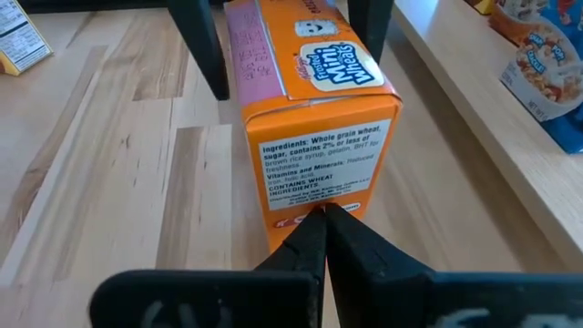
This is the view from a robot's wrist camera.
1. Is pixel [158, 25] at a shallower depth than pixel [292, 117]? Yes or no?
No
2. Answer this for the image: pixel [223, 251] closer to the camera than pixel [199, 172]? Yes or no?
Yes
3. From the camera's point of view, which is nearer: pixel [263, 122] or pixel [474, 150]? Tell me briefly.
Pixel [263, 122] is closest.
